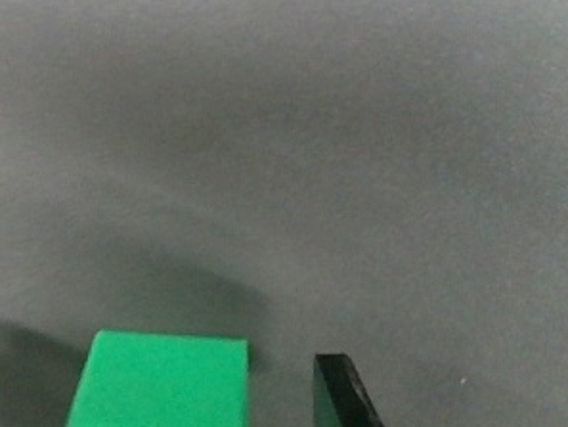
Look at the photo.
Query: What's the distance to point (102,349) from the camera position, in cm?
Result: Seen from the camera, point (102,349) lies at a depth of 15.9 cm.
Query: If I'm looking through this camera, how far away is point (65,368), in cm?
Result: From the viewpoint of this photo, point (65,368) is 16.9 cm away.
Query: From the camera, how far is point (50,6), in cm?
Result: The depth of point (50,6) is 13.7 cm.
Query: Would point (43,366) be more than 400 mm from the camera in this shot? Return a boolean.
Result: False
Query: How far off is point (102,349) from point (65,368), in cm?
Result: distance from point (65,368) to point (102,349) is roughly 1.6 cm
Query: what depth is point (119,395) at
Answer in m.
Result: From where the picture was taken, point (119,395) is about 0.147 m away.
